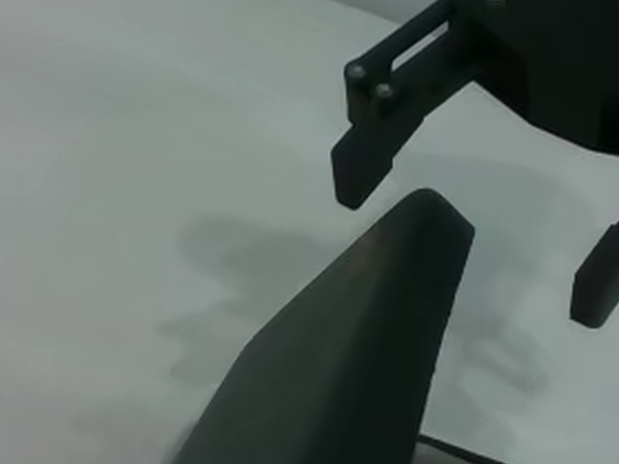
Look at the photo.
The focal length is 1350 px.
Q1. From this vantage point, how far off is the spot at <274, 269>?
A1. Approx. 44.8 cm

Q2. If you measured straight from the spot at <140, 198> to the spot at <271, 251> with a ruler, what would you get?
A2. Approx. 5.0 cm

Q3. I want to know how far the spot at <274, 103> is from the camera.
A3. Approx. 60.9 cm

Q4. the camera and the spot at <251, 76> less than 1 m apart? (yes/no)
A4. Yes

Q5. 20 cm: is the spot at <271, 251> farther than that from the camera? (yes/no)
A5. Yes

